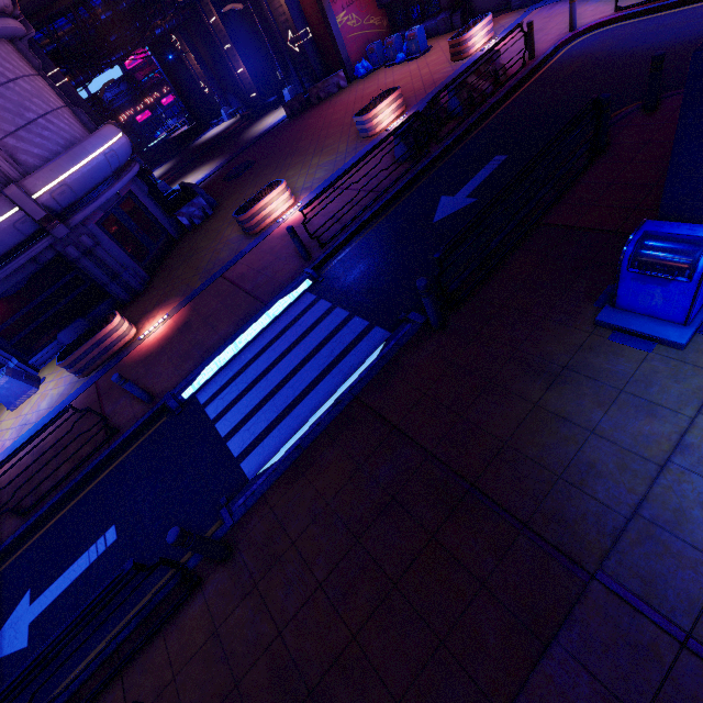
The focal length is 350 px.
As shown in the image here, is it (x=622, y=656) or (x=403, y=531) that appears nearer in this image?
(x=622, y=656)

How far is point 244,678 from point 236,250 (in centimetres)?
1164

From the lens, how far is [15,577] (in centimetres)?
712

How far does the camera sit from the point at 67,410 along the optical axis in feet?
25.0

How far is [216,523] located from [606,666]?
5.32 meters

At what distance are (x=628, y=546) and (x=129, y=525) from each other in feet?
25.7

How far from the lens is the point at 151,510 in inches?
265

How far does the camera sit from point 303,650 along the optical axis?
13.4ft

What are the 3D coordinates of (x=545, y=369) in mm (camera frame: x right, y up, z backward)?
(2760, -258, -5004)

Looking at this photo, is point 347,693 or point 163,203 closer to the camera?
point 347,693

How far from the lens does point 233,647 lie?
4.42 m

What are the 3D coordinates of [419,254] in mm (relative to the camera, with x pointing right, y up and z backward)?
(1595, 2295, -8297)

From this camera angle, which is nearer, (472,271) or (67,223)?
(472,271)

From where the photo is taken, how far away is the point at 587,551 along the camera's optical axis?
3.59m

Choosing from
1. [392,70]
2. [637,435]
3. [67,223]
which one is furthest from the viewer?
[392,70]

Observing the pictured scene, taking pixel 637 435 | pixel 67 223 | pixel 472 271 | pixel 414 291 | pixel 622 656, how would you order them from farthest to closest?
pixel 67 223 > pixel 414 291 > pixel 472 271 > pixel 637 435 > pixel 622 656

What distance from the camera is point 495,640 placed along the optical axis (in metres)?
3.46

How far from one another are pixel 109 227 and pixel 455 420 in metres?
14.9

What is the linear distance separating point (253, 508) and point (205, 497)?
1347mm

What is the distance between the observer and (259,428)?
6.88m

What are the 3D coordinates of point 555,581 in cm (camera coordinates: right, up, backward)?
(206, -233, -355)

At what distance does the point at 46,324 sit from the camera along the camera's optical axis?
1314cm

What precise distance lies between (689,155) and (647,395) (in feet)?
9.48
